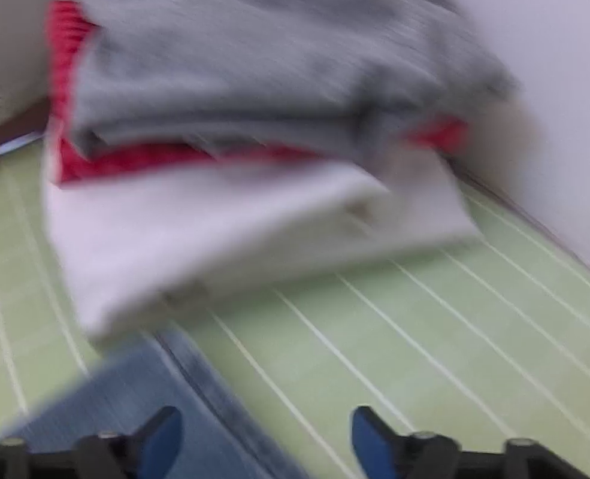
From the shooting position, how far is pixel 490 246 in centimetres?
30.9

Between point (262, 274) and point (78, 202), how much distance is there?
10.8 cm

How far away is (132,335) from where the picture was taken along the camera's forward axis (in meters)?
0.22

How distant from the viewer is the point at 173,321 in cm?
23.2

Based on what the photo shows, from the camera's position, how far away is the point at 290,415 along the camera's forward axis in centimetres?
19.8

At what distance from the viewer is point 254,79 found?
20.3cm

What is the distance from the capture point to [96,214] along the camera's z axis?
214mm

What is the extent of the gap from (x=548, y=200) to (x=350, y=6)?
216 mm

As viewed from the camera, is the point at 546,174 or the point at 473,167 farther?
the point at 473,167

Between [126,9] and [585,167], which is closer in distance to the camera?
[126,9]

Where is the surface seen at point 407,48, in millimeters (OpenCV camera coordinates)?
(62, -107, 226)

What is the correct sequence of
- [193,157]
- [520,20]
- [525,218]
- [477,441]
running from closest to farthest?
[477,441], [193,157], [520,20], [525,218]

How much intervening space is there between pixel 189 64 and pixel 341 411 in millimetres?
186

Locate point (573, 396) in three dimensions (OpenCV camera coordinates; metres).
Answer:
(0.163, 0.083, 0.208)

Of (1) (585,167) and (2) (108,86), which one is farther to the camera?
(1) (585,167)

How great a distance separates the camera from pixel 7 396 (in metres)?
0.19

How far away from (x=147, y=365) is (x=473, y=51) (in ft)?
0.85

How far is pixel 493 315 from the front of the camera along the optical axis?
254 millimetres

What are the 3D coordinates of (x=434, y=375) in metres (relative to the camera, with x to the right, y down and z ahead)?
(0.075, 0.069, 0.219)

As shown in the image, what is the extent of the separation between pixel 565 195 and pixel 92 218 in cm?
33.4

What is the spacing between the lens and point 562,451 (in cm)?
18.1

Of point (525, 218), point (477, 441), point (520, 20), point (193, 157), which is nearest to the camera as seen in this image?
point (477, 441)

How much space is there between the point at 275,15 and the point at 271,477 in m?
0.25
